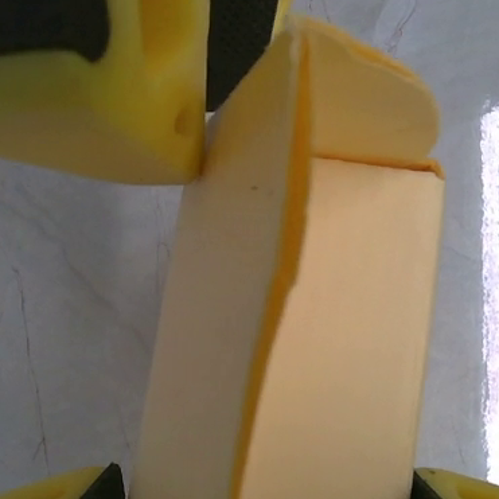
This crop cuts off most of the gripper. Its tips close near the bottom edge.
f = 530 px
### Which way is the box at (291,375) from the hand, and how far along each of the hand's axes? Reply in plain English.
0.00 m right, 0.03 m up and 0.01 m back, relative to the hand.

